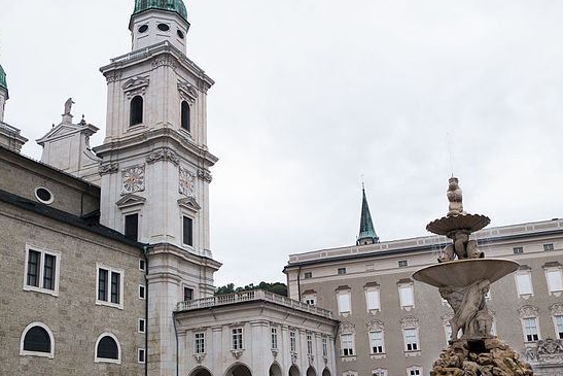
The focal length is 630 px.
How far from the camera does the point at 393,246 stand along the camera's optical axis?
5076 cm

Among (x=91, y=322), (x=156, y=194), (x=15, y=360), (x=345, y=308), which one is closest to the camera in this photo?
(x=15, y=360)

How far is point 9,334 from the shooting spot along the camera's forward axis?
92.6ft

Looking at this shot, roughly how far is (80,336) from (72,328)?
0.71 meters

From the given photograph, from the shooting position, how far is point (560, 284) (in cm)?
4555

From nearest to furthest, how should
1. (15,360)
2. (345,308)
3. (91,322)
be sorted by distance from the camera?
1. (15,360)
2. (91,322)
3. (345,308)

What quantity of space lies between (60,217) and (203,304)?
34.8 ft

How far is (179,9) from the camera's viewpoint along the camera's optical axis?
4825cm

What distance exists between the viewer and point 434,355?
4659 centimetres

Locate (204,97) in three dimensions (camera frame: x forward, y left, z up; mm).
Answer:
(48221, 5858, 6856)

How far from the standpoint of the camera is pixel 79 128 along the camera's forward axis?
161 ft

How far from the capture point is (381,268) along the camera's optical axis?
164 feet

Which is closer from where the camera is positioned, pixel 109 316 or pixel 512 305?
pixel 109 316

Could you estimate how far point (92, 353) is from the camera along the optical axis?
32884mm

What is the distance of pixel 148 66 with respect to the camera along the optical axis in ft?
148

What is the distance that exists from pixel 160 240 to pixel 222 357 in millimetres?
8374

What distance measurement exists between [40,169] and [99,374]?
13655mm

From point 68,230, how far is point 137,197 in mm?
8794

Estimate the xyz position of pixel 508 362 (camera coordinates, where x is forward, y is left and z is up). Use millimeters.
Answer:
(12260, -4404, -3370)

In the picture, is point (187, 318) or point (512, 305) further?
point (512, 305)

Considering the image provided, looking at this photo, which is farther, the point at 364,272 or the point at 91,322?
the point at 364,272

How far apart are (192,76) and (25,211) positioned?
20.2m

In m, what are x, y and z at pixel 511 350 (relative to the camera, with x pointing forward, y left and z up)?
(12.90, -4.67, -3.31)
